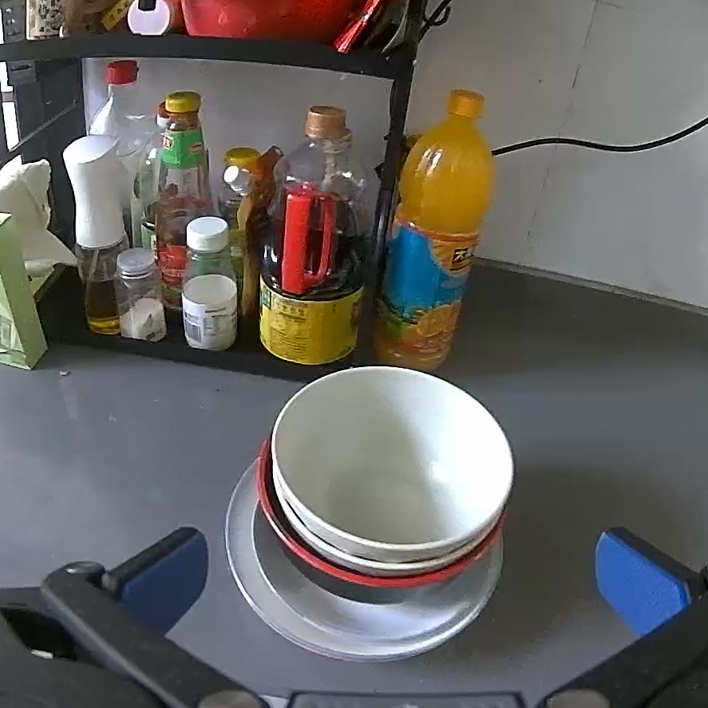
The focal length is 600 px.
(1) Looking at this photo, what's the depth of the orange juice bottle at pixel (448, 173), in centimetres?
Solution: That's 47.7 centimetres.
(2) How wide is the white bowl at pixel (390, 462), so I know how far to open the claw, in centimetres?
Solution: My estimate is 15.7 centimetres.
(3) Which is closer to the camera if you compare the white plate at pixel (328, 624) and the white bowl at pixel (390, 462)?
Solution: That would be the white plate.
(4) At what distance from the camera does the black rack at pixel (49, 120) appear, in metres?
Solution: Looks like 0.543 metres.
